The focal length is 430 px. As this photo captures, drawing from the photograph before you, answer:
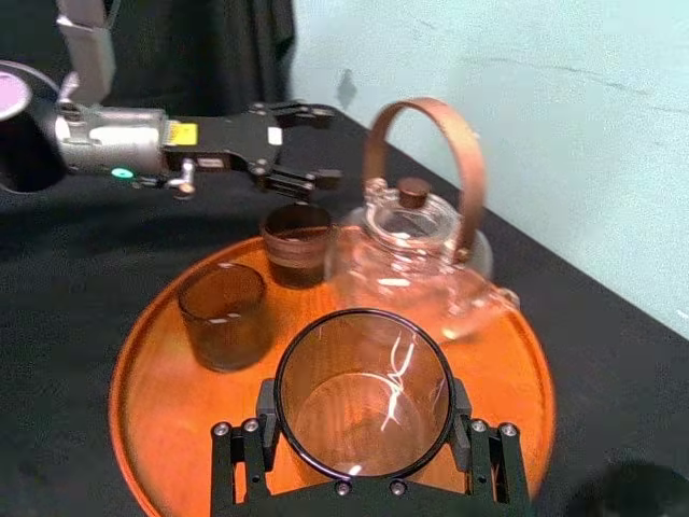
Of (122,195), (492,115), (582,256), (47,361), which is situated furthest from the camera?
(122,195)

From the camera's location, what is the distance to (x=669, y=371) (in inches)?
13.62

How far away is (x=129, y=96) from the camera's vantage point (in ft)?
2.899

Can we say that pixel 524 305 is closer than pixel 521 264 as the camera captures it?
Yes

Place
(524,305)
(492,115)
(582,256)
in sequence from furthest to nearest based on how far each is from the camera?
1. (492,115)
2. (582,256)
3. (524,305)

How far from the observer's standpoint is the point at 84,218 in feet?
1.690

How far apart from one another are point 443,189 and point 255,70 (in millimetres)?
638

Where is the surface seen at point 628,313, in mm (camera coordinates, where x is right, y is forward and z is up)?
(267, 398, -46)

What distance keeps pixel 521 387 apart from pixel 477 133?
0.344m

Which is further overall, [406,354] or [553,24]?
[553,24]

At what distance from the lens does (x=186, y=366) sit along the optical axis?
336 millimetres

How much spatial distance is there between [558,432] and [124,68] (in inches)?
38.11

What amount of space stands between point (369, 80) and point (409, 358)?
0.660 meters

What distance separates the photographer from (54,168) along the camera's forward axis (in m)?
0.353

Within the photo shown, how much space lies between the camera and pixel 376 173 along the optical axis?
1.238 ft

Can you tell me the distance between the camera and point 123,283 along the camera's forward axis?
42.2cm

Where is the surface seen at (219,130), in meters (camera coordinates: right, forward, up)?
(-0.112, 0.371, 0.118)

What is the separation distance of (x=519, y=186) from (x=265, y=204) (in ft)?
1.038

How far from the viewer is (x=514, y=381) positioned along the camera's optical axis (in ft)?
1.086

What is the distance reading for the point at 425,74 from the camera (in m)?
0.605

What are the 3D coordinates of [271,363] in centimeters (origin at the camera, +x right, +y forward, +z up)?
(-6.1, 34.2, -7.9)

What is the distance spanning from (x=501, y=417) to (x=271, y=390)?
0.208 m

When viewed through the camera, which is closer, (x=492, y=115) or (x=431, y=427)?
(x=431, y=427)
